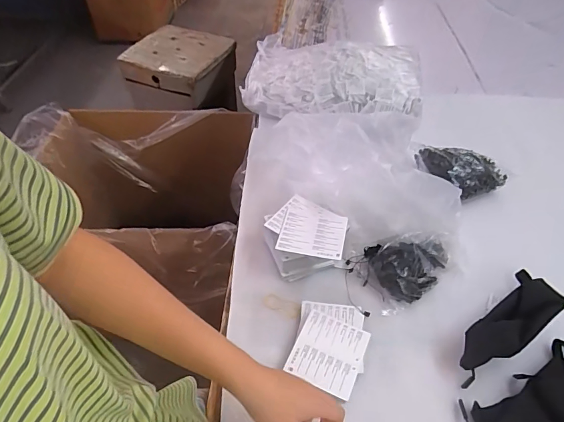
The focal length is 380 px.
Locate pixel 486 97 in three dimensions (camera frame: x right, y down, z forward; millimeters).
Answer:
(548, -304, 1027)

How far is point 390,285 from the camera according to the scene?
582 millimetres

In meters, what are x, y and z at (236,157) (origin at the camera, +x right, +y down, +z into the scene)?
(-0.156, -0.184, 1.338)

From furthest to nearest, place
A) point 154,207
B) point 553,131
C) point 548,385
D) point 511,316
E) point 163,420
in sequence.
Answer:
point 154,207 → point 553,131 → point 511,316 → point 548,385 → point 163,420

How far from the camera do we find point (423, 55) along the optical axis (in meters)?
1.337

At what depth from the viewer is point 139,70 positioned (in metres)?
1.736

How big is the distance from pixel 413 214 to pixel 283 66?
0.568m

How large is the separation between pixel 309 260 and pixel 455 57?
104.7 cm

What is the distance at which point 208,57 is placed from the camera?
5.650 feet

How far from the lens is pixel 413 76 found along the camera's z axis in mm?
865

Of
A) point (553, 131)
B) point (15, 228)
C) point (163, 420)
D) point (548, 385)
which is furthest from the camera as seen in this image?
point (553, 131)

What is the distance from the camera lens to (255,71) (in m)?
1.001

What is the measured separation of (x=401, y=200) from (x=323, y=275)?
17.3cm

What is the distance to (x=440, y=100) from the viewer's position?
3.532 feet

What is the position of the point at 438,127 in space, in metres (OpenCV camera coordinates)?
(0.454, -0.243, 1.116)

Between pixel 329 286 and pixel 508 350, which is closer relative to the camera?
pixel 508 350

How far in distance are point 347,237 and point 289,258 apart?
116 millimetres

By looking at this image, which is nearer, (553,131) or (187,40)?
(553,131)

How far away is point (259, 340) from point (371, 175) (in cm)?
30.7

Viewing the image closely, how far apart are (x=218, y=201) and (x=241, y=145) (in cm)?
27.5

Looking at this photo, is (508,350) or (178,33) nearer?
(508,350)

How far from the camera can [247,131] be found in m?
1.255

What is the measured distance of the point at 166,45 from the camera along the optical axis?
1875mm
